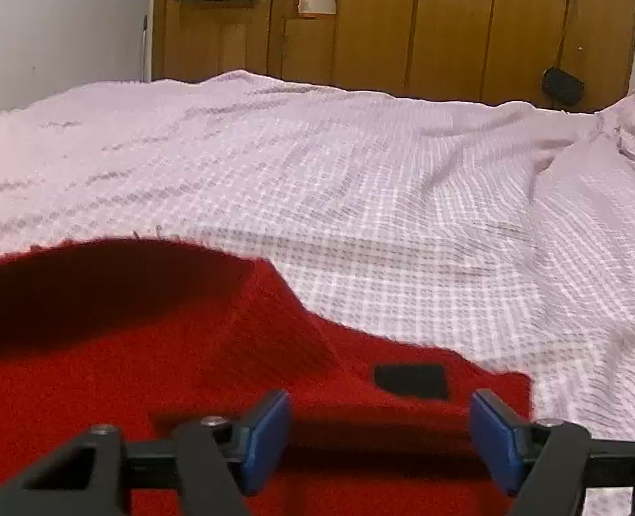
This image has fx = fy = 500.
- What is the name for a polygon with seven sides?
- A heptagon
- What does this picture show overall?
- A gripper is held near a rumpled red cloth lying on a pale checked fabric, with a wooden panelled surface in the background.
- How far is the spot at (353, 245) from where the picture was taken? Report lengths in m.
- ~0.397 metres
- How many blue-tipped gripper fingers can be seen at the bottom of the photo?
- There are two blue-tipped gripper fingers.
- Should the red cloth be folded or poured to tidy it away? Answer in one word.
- Folded
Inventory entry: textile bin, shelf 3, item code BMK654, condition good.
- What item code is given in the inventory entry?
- BMK654
